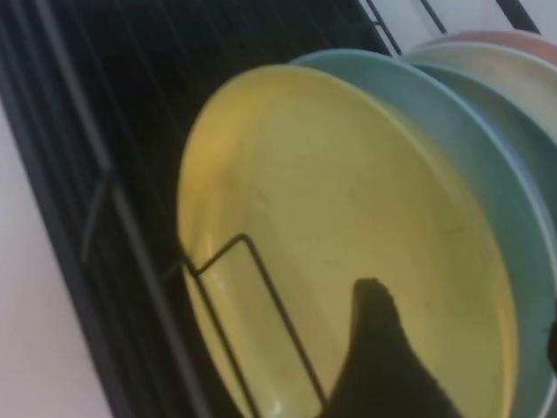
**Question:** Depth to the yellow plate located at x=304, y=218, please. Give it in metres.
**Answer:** About 0.23 metres.

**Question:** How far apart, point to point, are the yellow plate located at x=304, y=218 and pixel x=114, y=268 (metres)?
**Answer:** They're about 0.12 metres apart.

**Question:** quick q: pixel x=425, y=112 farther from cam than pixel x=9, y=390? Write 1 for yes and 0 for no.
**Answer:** 0

